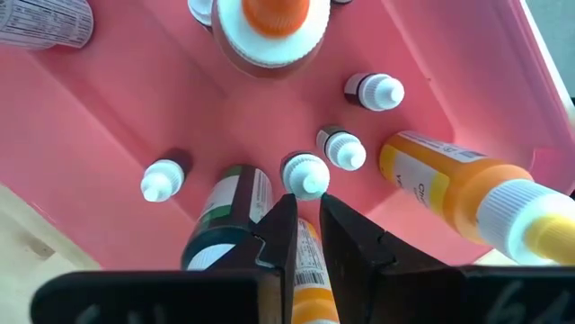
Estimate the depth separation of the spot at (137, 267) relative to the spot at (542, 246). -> 9.9 cm, approximately.
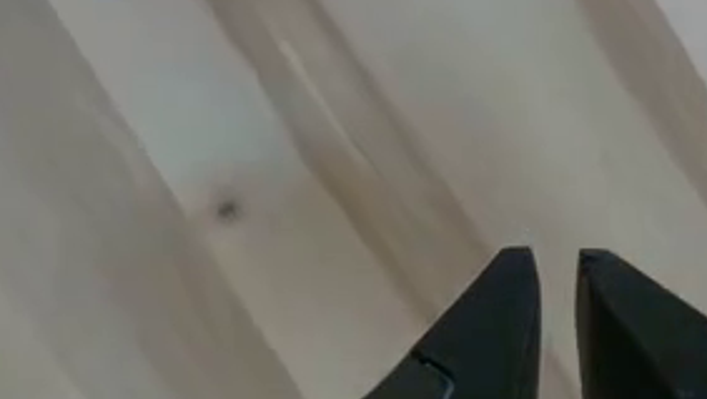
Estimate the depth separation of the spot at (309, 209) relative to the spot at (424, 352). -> 13.1 cm, approximately.
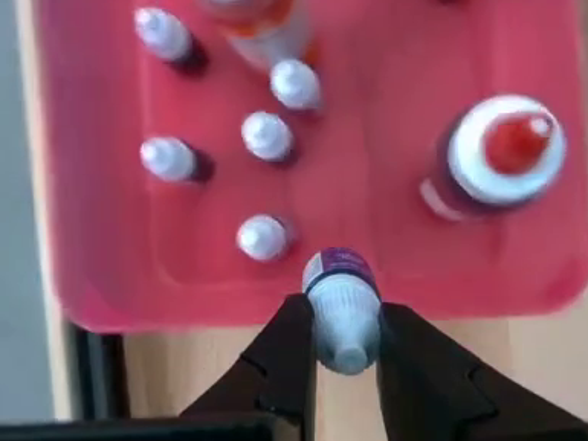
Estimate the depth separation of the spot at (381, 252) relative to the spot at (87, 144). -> 3.2 cm, approximately.
